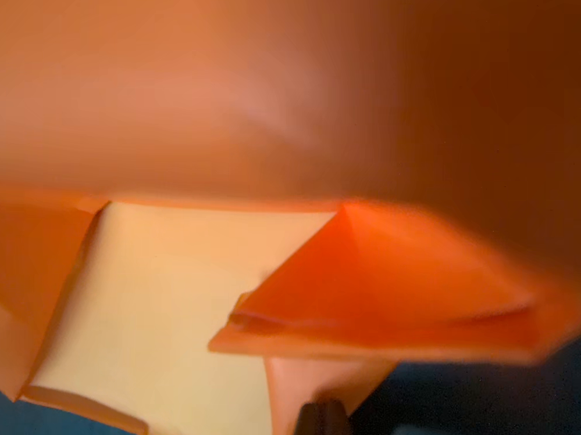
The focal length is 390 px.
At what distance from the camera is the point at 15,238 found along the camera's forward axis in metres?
0.124

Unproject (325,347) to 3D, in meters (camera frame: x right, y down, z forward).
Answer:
(0.008, 0.026, 0.083)

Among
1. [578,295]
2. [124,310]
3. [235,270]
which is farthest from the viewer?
[124,310]

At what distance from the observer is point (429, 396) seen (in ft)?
0.293

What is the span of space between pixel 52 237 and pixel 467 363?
12.7 cm

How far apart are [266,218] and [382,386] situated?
0.164ft

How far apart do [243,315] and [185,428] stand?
0.053 metres

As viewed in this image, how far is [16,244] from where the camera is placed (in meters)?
0.125

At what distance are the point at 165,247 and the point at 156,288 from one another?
0.042ft

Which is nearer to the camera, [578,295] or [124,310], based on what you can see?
[578,295]

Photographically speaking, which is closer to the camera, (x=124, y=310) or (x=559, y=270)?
(x=559, y=270)

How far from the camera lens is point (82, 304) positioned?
0.142 m

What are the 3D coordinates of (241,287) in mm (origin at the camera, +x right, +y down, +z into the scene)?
(-13, 18, 113)

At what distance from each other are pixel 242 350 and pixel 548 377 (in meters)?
0.066

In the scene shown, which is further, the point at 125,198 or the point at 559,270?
the point at 125,198

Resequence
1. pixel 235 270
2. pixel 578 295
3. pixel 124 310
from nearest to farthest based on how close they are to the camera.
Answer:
pixel 578 295
pixel 235 270
pixel 124 310

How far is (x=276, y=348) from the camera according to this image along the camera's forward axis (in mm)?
89

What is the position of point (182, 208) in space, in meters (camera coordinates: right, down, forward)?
(-0.032, -0.003, 0.121)

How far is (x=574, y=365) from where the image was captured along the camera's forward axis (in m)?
0.076

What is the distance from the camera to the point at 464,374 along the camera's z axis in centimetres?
8.6

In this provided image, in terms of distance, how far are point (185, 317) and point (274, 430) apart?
0.041 metres

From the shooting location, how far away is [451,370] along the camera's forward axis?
8.7 centimetres

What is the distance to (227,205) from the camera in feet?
0.365
